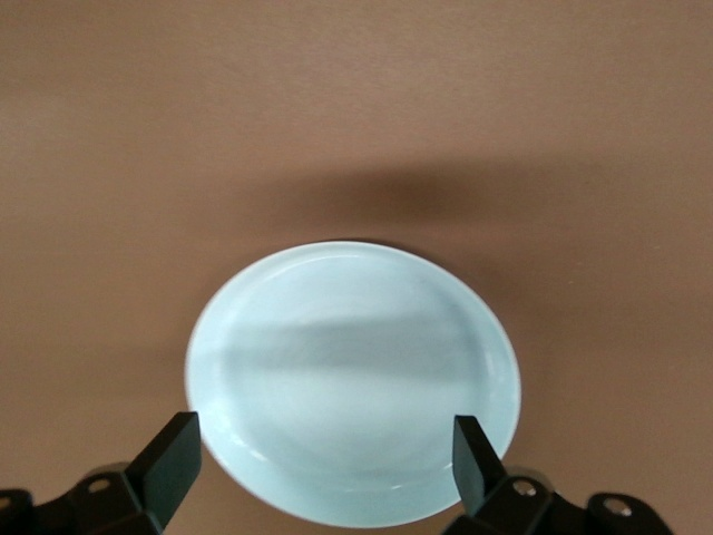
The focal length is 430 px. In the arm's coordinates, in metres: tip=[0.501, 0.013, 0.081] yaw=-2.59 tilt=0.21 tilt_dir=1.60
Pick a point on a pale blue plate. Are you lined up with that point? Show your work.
Pale blue plate: at (338, 356)
Spot straight below the gripper: (353, 332)
Offset right in the image ≈ -0.010 m
Offset up in the image ≈ -0.016 m
Image right, in the arm's axes = (cos(yaw), sin(yaw)) = (cos(-2.59), sin(-2.59)) = (-0.852, -0.524)
Image up, in the arm's axes = (-sin(yaw), cos(yaw)) = (0.524, -0.852)
Move = offset right · image right + offset up · image up = -0.010 · (-0.852, -0.524) + (-0.016) · (0.524, -0.852) = (0.000, 0.019) m
Target = tip + move = (0.501, 0.013) + (0.000, 0.019) = (0.501, 0.032) m
Distance to move = √(0.000² + 0.019²) = 0.019 m
Lined up (within 0.02 m)? 0.019 < 0.02, so yes
